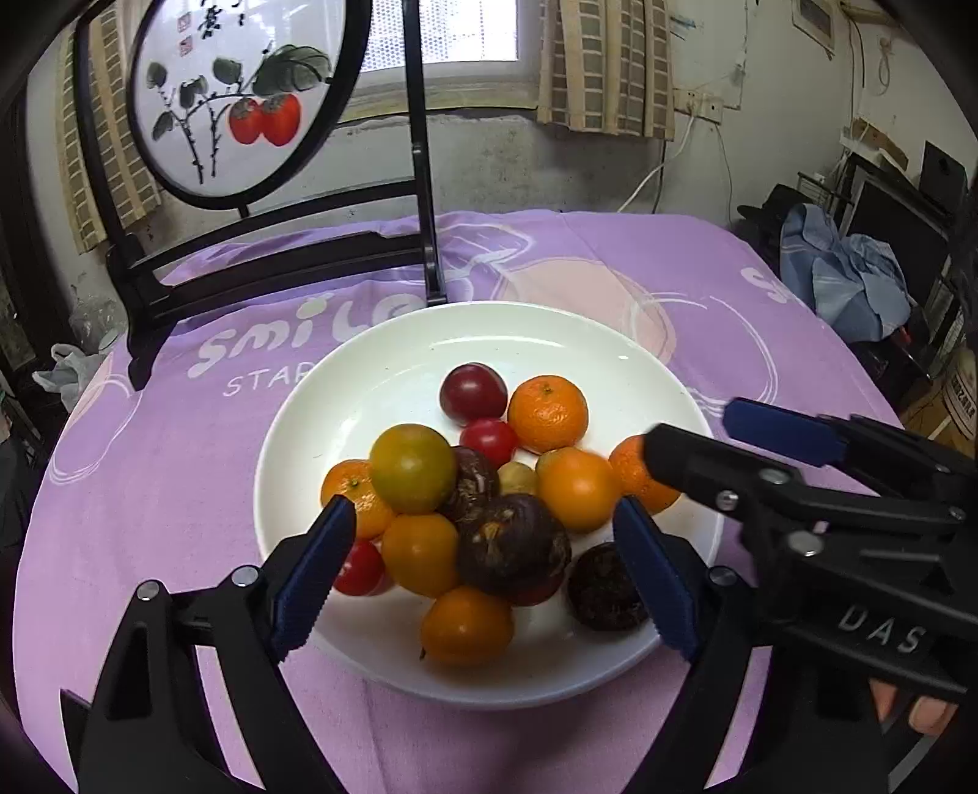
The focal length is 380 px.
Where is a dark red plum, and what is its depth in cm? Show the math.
Location: (472, 391)
Opposite edges: (439, 400), (506, 386)
Span in pixels = sqrt((506 - 439)^2 + (400 - 386)^2) = 68 px
Actual span ≈ 3.8 cm
Distance = focal length * actual span / span in pixels = 380 * 3.8 / 68 = 21.2 cm
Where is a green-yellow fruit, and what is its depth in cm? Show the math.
Location: (412, 468)
Opposite edges: (413, 424), (413, 515)
Span in pixels = 515 - 424 = 91 px
Actual span ≈ 3.7 cm
Distance = focal length * actual span / span in pixels = 380 * 3.7 / 91 = 15.5 cm
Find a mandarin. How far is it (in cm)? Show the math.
Location: (546, 412)
Opposite edges: (508, 423), (587, 404)
Span in pixels = sqrt((587 - 508)^2 + (423 - 404)^2) = 81 px
Actual span ≈ 4.4 cm
Distance = focal length * actual span / span in pixels = 380 * 4.4 / 81 = 20.6 cm
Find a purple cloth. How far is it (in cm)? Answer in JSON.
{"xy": [611, 269], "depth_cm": 33.9}
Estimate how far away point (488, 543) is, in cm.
13.1
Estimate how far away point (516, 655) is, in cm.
13.6
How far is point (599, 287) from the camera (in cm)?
31.5
